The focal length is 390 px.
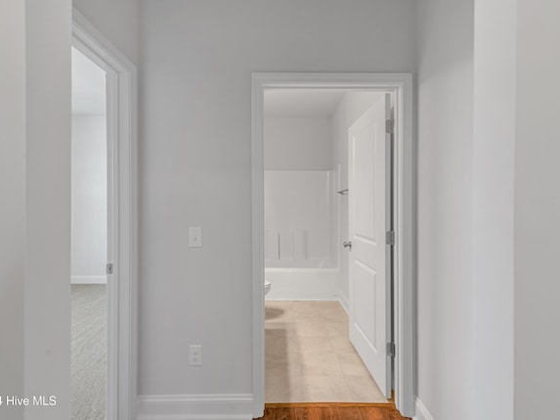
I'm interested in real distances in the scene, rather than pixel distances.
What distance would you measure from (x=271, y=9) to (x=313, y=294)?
3.57m

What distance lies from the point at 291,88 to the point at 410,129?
0.75 metres

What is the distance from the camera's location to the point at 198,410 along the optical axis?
2.32m

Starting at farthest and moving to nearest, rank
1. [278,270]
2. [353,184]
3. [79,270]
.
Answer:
[79,270]
[278,270]
[353,184]

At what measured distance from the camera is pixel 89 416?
226 centimetres

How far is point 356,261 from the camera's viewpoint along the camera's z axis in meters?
3.16

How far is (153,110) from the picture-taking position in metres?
2.31

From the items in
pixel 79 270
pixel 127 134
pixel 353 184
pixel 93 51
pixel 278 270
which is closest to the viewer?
pixel 93 51

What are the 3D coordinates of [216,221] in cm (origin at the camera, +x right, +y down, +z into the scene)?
(-38, 7, 233)

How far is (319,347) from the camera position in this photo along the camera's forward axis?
134 inches

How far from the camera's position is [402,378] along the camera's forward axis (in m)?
2.31

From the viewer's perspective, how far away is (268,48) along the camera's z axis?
2.31 metres

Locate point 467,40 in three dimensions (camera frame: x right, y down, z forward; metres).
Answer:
(0.81, -0.73, 1.68)

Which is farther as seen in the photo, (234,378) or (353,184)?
(353,184)

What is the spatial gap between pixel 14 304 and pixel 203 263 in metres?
1.54

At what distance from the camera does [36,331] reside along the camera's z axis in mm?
840

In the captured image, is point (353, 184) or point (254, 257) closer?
point (254, 257)

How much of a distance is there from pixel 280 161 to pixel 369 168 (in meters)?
3.15

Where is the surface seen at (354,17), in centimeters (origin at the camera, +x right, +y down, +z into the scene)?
(45, -115, 231)

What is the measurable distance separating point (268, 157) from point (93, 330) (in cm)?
330

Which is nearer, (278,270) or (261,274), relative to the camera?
(261,274)

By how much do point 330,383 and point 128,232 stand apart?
5.62 ft

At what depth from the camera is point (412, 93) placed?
2.30 meters
